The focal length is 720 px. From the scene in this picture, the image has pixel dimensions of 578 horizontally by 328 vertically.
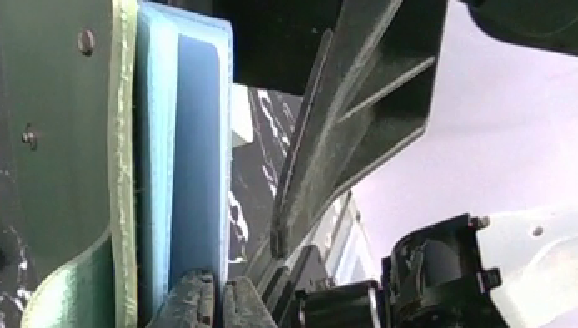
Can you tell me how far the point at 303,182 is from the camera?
18.1 centimetres

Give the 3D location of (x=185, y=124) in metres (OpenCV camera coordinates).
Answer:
(-0.018, -0.007, 0.125)

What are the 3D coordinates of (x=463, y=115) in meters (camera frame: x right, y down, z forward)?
(0.173, -0.047, 0.741)

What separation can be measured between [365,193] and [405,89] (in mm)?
577

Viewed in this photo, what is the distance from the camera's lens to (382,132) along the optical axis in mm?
222

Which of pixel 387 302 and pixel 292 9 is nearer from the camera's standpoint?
pixel 292 9

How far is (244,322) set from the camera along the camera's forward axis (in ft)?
0.36

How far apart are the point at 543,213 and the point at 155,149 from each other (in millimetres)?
380

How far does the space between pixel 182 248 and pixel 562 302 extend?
0.37 meters

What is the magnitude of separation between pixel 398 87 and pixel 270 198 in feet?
1.13

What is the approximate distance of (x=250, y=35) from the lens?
0.23 meters

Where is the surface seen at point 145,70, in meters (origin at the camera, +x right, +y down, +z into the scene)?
(-0.023, -0.015, 0.117)

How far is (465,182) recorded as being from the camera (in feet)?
2.51

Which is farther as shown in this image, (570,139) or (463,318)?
(570,139)

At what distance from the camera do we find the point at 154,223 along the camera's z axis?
0.12m

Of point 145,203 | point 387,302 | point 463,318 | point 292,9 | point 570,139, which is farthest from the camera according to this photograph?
point 570,139

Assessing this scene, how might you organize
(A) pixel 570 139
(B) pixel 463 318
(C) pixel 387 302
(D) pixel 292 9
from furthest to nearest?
1. (A) pixel 570 139
2. (C) pixel 387 302
3. (B) pixel 463 318
4. (D) pixel 292 9

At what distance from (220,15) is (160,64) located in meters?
0.11

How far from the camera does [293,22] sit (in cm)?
22.0

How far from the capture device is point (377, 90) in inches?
7.94

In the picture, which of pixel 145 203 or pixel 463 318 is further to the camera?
pixel 463 318

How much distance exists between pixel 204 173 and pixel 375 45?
9.0cm

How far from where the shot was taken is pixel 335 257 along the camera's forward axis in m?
0.68
